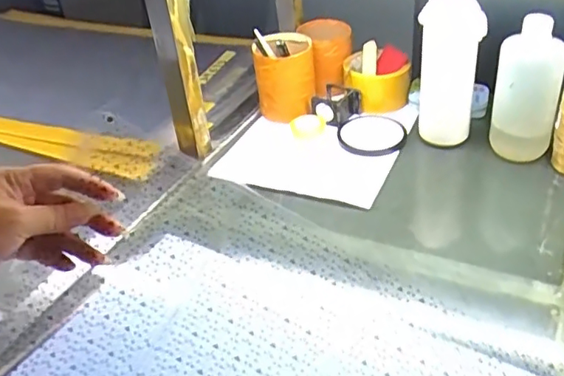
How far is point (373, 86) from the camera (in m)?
0.80
